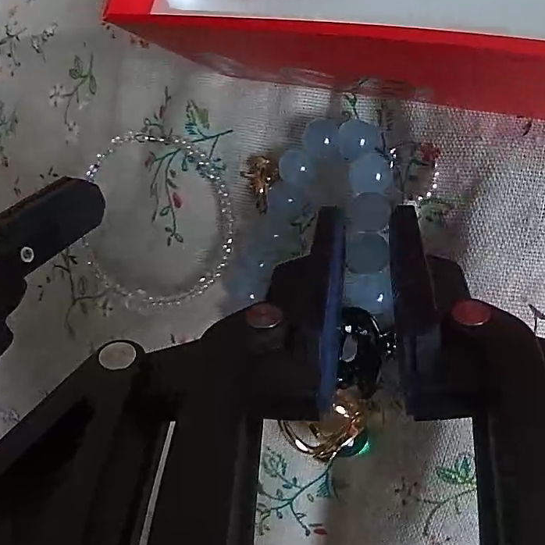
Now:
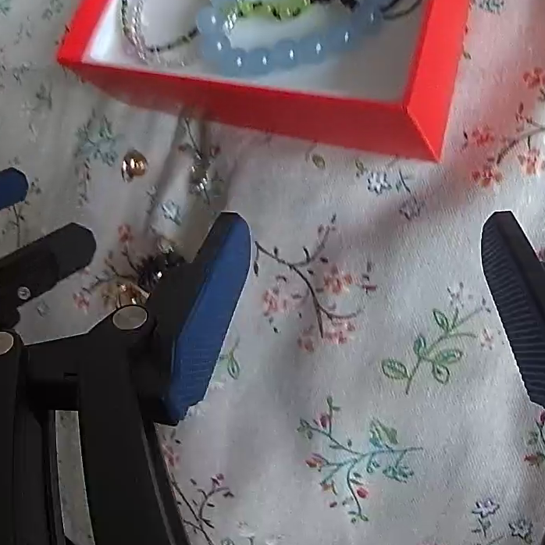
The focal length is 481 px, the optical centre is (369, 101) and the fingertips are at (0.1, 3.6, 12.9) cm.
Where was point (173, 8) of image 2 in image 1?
out of view
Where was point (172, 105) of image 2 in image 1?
[320, 75]
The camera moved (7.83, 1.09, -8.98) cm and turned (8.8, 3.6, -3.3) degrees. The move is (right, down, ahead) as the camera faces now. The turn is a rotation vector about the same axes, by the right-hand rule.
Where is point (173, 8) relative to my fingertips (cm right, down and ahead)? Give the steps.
Match in image 1: out of view, so can't triangulate
Estimated depth: about 21.2 cm
Right of the camera: about -9.3 cm
Down from the camera: about -4.4 cm
From the fingertips = (right, down, depth) - fingertips = (-9.3, -4.4, 21.2) - (0.1, 3.6, 12.9) = (-9.4, -8.0, 8.3) cm
Would closing now pinch that exact spot? no
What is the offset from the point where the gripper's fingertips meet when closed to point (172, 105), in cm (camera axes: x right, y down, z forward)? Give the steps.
Match in image 1: (320, 75)
Lens distortion: too large to triangulate
Estimated depth: about 21.6 cm
Right of the camera: about -9.4 cm
Down from the camera: about 0.2 cm
From the fingertips = (right, down, depth) - fingertips = (-9.4, 0.2, 21.6) - (0.1, 3.6, 12.9) = (-9.5, -3.4, 8.7) cm
Would closing now pinch that exact spot? no
